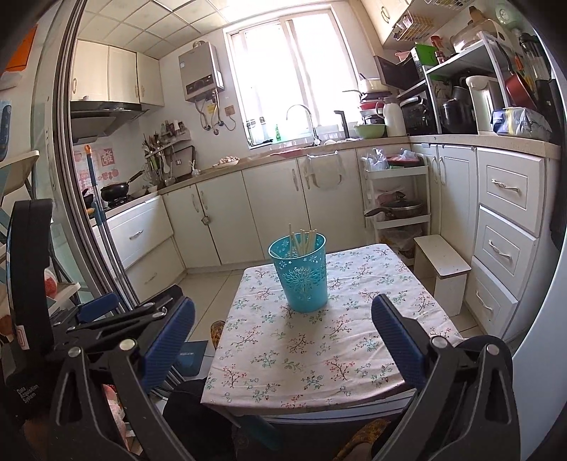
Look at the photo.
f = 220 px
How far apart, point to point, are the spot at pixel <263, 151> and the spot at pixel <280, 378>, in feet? Estimated: 6.0 ft.
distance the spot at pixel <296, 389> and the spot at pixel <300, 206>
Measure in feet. Somewhere around 3.9 ft.
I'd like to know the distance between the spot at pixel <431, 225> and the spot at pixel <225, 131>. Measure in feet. 5.9 ft or so.
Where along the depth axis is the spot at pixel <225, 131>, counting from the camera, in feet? 5.8 ft or so.
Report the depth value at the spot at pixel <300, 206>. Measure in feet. The depth is 4.6 ft.
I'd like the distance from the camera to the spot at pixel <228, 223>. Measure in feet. Roughly 5.0 ft.
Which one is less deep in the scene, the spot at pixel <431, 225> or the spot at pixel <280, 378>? The spot at pixel <280, 378>, I think.
